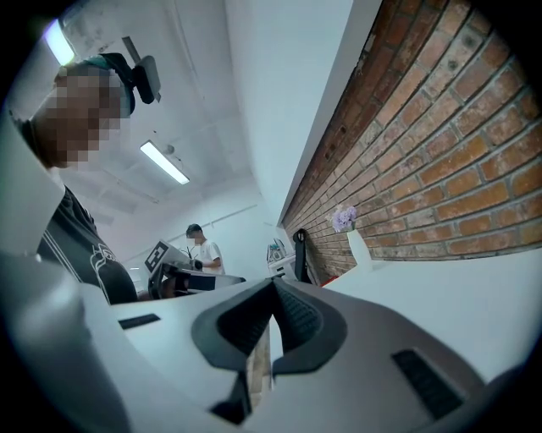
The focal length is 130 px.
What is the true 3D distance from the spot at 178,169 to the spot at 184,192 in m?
1.47 metres

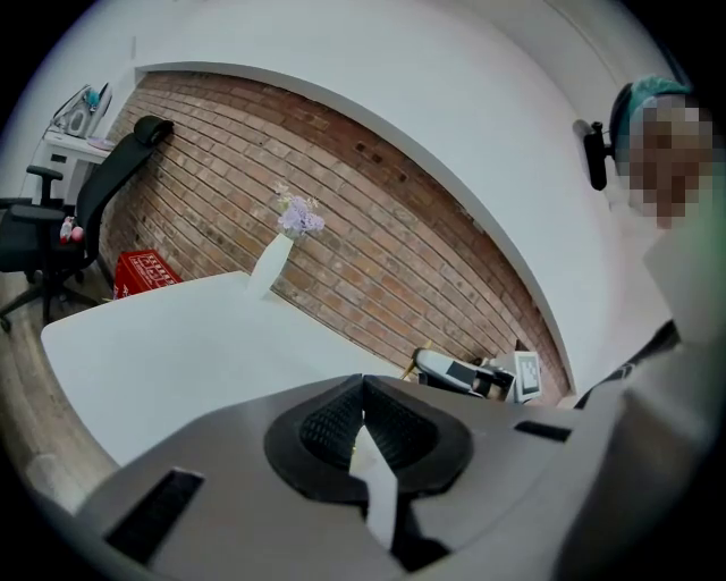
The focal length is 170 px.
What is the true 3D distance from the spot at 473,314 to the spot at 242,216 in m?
1.07 metres

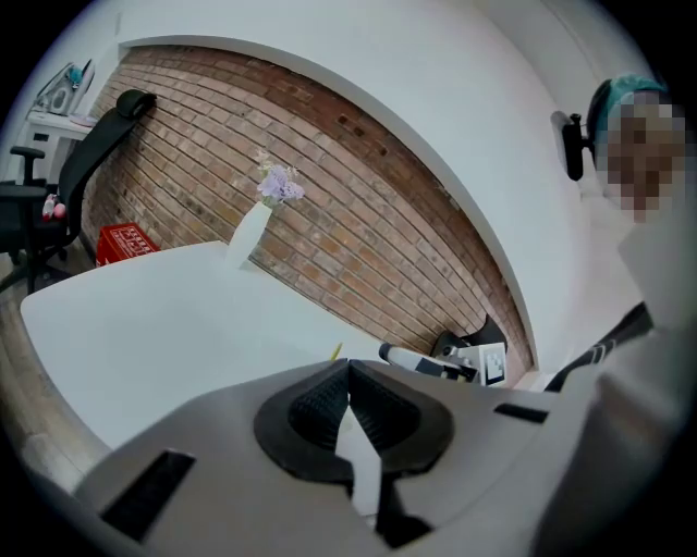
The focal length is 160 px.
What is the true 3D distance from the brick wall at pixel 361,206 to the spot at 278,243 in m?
0.33 metres

